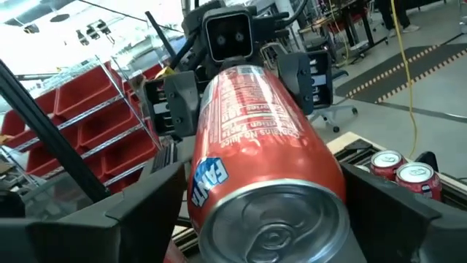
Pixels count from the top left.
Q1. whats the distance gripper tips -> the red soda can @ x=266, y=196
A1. My estimate: 0.033 meters.

